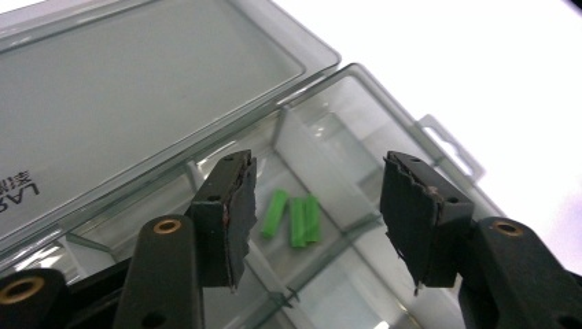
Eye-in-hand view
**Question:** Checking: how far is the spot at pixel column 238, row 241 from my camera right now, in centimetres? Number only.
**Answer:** 8.3

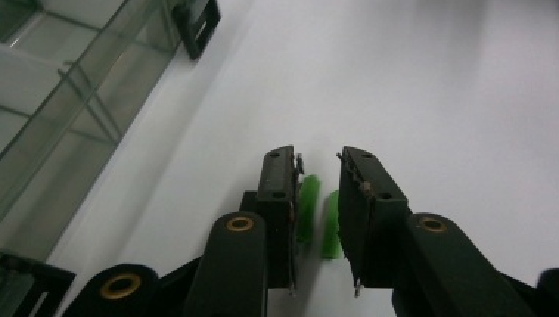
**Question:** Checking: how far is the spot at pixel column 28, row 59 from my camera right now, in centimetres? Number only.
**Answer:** 8.7

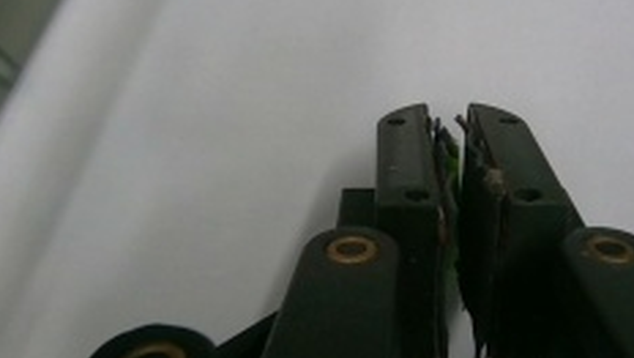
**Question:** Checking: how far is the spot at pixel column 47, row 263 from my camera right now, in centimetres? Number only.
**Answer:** 11.6

